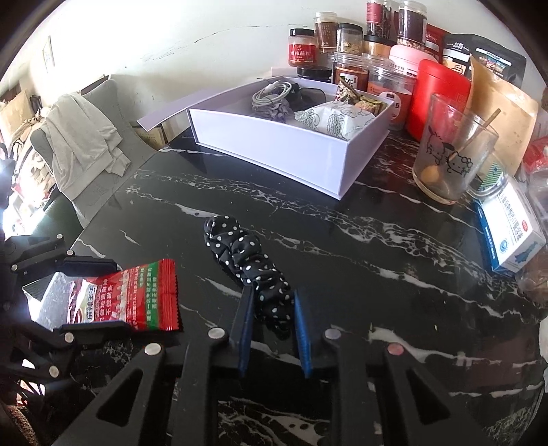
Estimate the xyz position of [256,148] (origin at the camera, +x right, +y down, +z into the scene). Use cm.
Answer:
(-1.7, -9.7, 21.4)

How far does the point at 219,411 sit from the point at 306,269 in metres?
0.117

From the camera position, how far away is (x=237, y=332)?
8.0cm

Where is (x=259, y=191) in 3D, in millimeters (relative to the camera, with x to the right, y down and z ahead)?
(-13, -45, 205)

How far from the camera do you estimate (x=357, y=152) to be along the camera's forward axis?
17.6 centimetres

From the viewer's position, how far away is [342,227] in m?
0.172

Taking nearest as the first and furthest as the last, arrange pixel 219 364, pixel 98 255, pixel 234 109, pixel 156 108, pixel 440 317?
pixel 219 364, pixel 440 317, pixel 98 255, pixel 234 109, pixel 156 108

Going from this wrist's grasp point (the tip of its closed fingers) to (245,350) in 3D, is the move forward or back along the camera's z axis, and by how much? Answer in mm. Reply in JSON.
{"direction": "back", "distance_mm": 53}

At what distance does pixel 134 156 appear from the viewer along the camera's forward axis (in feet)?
2.306

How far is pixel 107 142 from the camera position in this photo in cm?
58.4

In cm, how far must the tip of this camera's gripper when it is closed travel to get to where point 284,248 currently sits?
4.5

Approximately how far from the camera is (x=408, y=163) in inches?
9.18

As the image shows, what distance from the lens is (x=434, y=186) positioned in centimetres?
17.9

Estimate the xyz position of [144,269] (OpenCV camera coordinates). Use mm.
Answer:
(-103, 26, 145)

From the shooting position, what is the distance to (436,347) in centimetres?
10.3

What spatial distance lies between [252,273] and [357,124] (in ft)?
0.766

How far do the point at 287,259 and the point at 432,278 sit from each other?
126 mm

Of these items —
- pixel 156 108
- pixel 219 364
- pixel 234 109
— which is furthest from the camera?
pixel 156 108

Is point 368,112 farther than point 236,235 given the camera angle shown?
Yes

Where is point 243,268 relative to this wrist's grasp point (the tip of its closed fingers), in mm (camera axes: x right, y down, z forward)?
(-19, -17, 1)

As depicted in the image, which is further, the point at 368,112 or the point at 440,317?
the point at 368,112

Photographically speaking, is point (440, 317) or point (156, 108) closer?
point (440, 317)

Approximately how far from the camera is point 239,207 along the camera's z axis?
0.193 metres

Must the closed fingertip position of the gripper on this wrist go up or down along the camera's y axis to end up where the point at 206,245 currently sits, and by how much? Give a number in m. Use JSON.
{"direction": "up", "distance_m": 0.030}

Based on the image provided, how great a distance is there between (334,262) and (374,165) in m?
0.152

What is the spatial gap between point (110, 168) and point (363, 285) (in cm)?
92.0

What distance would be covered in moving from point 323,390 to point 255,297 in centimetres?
7.3
